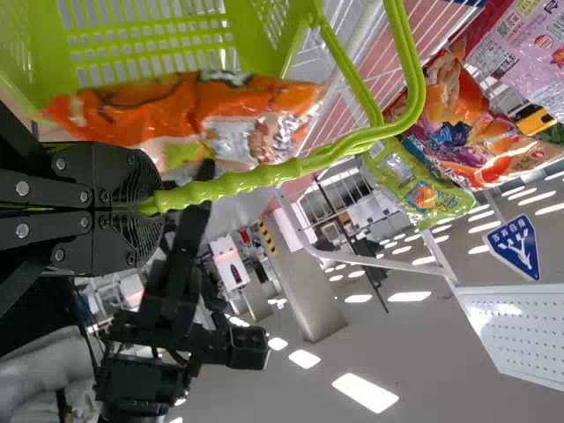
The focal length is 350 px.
- I'd like the distance from the camera to pixel <442, 165>. (Unit: mm)
- 507 millimeters
- Identify the one closer to the camera: pixel <554, 98> or pixel <389, 154>.
- pixel <554, 98>
- From the camera, how far is pixel <507, 327>? (Unit: mm)
- 618 millimeters
